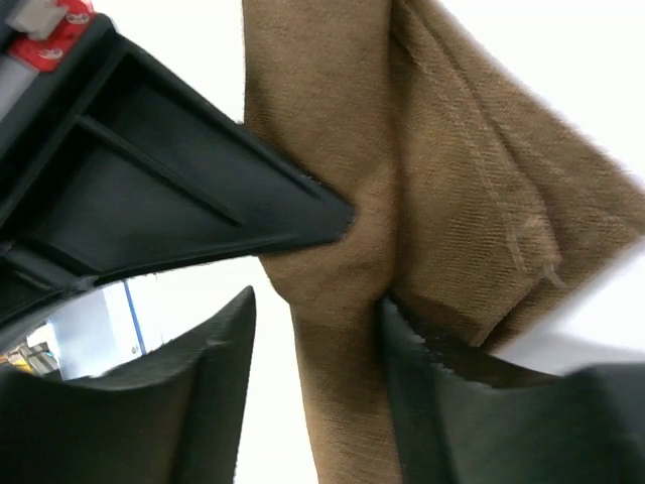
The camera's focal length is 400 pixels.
- I want the one farther from the camera, the spot at pixel <390, 292> or the spot at pixel <611, 78>.
- the spot at pixel <390, 292>
- Compare the depth of the spot at pixel <387, 433> and the spot at pixel <560, 67>; which is closer to the camera?
- the spot at pixel <560, 67>
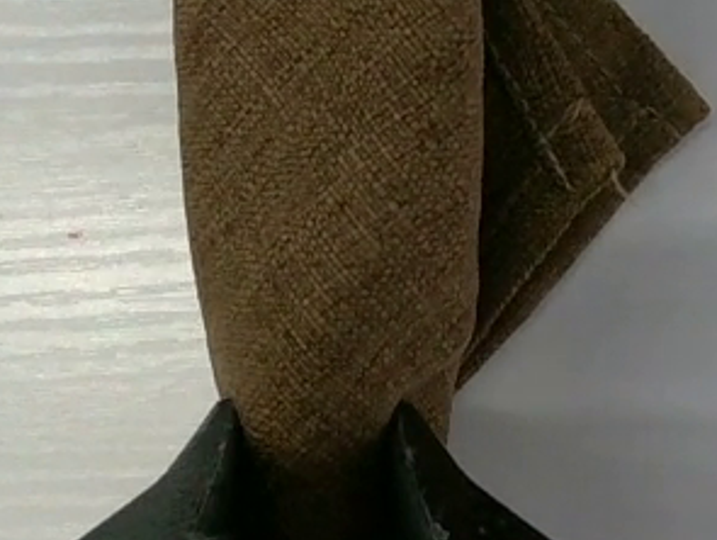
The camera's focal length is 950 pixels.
- I want the one farther from the camera, the spot at pixel <494, 246> or the spot at pixel <212, 49>.
- the spot at pixel <494, 246>
- Compare the depth of the spot at pixel <436, 344> and the spot at pixel <589, 448>; which is closer to the camera?
- the spot at pixel <436, 344>
